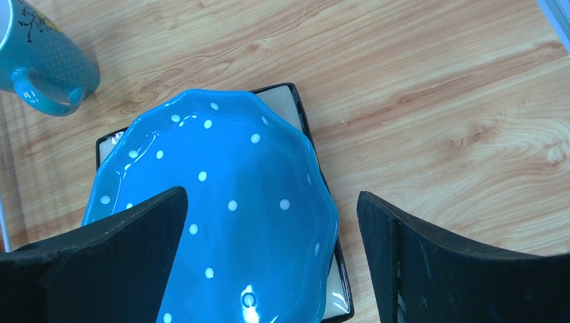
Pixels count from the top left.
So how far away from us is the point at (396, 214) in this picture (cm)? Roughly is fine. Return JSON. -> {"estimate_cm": 10}
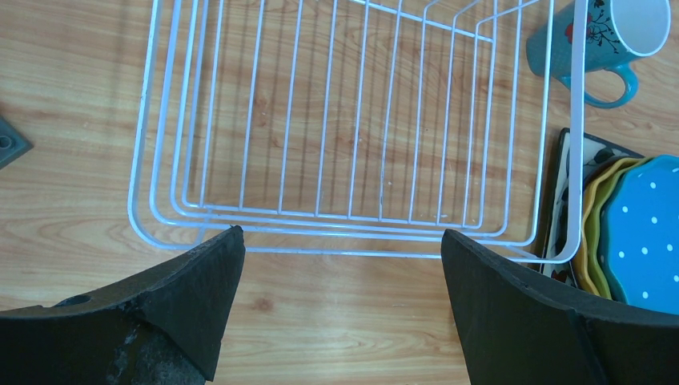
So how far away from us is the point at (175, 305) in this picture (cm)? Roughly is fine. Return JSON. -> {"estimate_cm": 9}
